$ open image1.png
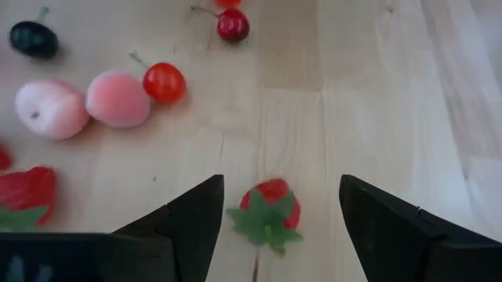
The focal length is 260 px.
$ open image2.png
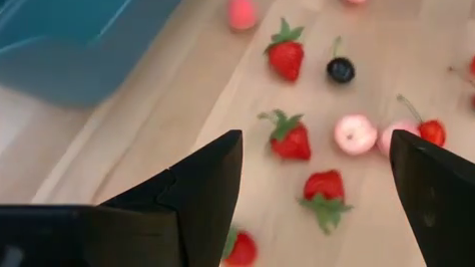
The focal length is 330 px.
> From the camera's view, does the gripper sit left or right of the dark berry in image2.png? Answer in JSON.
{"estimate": "left"}
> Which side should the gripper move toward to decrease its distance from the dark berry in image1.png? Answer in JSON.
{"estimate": "left"}
